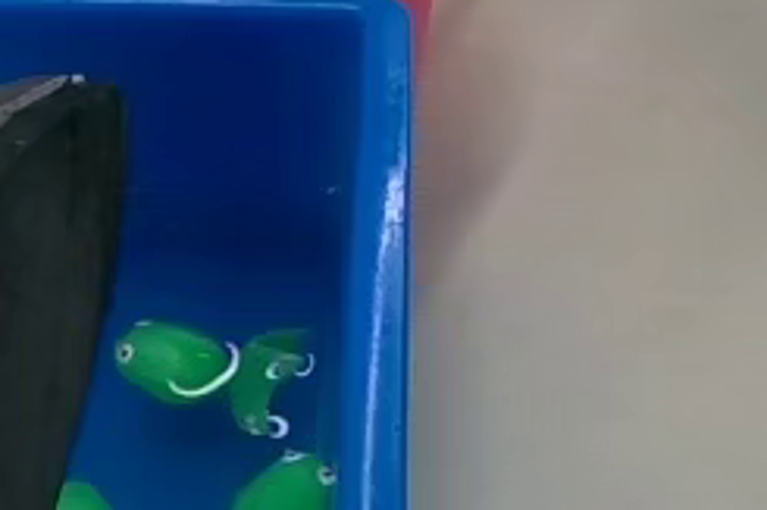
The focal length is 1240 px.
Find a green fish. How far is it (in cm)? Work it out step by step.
Location: (164, 358)
Edge pixels: (122, 373), (281, 384)
Apparent size = sqrt((281 - 122)^2 + (384 - 373)^2) = 159 px
Real size: about 3.3 cm
Depth = focal length * real size / apparent size = 1240 * 3.3 / 159 = 25.7 cm
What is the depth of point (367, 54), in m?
0.247
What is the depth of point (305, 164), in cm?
27.2
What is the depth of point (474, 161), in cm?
33.6
